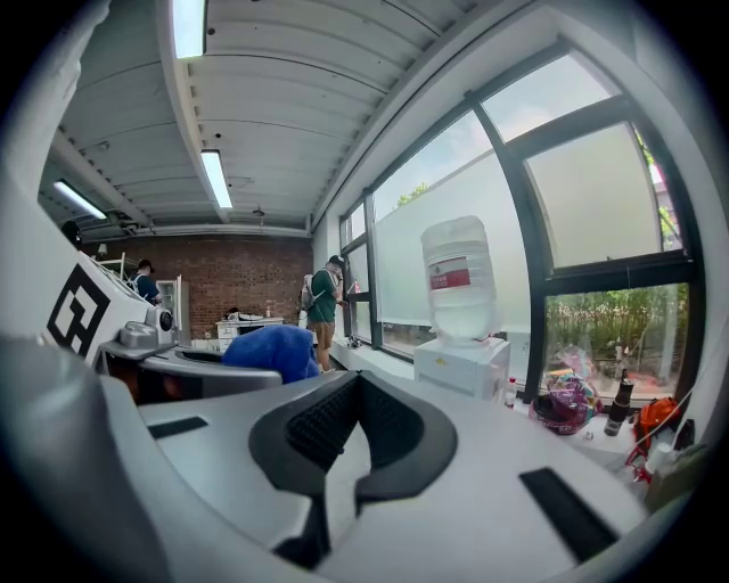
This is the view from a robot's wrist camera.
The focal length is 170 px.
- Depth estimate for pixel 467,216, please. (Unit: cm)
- 50.5 centimetres
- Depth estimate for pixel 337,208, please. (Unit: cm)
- 269.5 centimetres
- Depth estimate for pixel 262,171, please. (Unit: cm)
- 195.8 centimetres
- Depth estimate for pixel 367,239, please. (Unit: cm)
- 212.0 centimetres
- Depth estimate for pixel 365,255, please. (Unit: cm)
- 229.0 centimetres
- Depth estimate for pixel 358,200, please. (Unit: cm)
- 244.2 centimetres
